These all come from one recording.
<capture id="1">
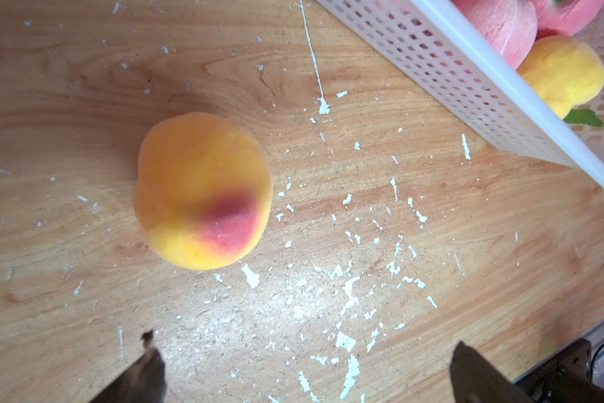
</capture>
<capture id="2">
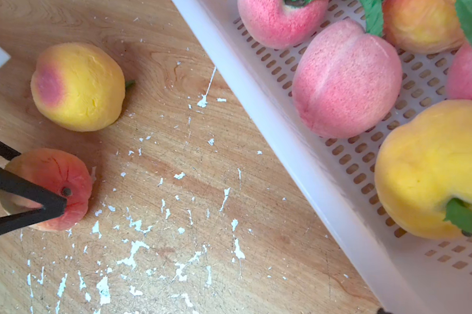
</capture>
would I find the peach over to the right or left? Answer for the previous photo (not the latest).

left

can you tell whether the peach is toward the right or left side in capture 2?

right

